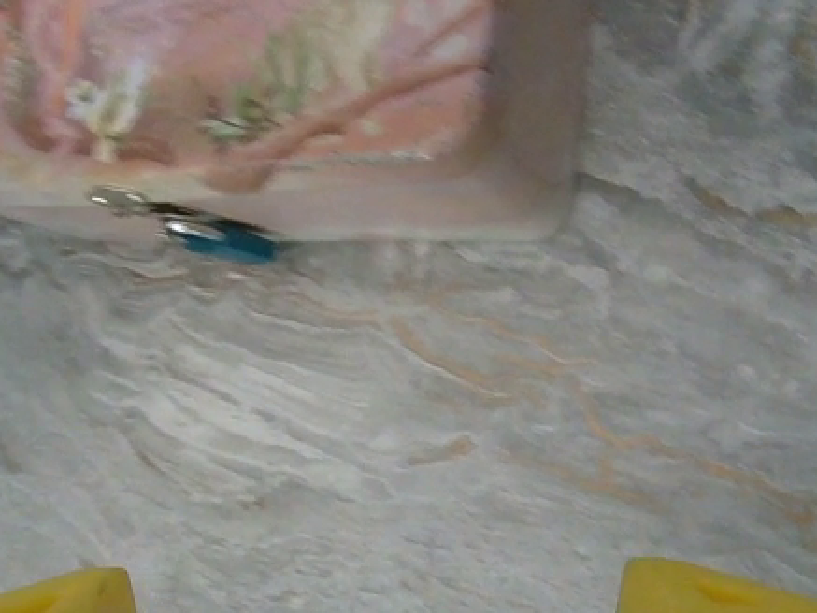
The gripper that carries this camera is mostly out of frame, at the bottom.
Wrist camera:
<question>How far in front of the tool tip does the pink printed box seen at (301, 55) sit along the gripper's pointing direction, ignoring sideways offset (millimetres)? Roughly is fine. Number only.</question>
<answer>127</answer>
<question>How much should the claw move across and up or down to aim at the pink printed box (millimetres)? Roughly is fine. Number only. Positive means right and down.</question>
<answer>[-19, -52]</answer>
